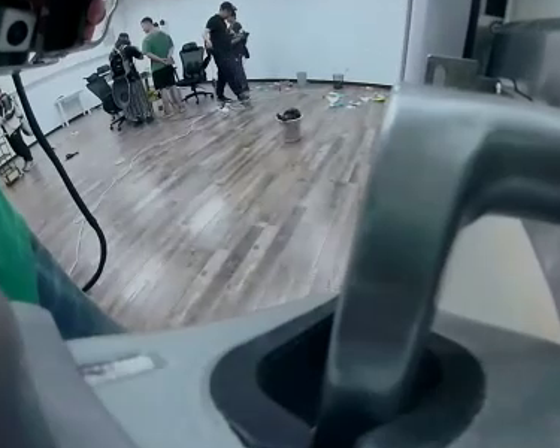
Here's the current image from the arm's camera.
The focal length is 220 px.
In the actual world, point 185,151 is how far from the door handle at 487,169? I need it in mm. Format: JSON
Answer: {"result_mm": 2666}
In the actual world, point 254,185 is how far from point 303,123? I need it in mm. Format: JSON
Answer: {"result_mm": 1228}
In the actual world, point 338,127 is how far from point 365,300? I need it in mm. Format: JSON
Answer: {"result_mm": 2589}
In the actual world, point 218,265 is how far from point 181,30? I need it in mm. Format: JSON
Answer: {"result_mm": 5350}
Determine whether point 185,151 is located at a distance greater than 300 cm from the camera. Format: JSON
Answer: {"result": false}
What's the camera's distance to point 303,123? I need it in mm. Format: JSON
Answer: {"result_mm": 2490}
